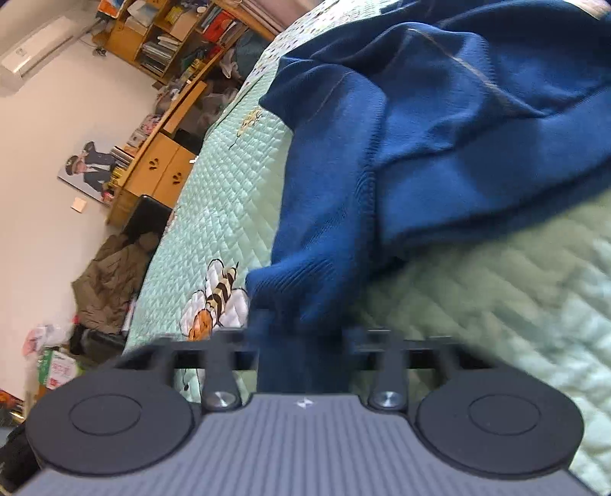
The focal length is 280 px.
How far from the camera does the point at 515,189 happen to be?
0.381 ft

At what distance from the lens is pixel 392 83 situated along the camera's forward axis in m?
0.224

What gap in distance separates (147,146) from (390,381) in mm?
1632

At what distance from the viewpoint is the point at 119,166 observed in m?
1.528

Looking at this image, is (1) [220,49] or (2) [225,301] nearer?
(2) [225,301]

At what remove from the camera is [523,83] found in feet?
0.413

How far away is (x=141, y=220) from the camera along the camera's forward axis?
4.059 ft

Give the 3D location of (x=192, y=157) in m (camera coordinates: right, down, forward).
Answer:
(-0.667, -0.531, 1.509)

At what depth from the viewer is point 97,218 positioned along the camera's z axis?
146.0cm

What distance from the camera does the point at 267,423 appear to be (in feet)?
0.165

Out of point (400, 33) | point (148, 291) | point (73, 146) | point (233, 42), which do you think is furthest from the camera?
point (233, 42)

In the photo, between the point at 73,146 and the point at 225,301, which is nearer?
the point at 225,301

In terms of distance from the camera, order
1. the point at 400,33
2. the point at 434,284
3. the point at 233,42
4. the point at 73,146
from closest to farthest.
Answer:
the point at 434,284 → the point at 400,33 → the point at 73,146 → the point at 233,42

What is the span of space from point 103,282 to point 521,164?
156.5 centimetres

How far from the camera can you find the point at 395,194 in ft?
0.505

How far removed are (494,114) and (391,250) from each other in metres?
0.105

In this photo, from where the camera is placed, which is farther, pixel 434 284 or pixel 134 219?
pixel 134 219

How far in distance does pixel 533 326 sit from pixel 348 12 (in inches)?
34.45

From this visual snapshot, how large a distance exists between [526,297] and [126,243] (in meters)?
1.650

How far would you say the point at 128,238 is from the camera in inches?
53.22

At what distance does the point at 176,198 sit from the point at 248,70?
1286mm

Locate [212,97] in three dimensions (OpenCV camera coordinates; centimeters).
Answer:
(-75.0, -120.8, 196.5)

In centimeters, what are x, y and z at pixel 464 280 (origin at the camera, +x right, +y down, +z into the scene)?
(8.1, 1.6, 13.0)
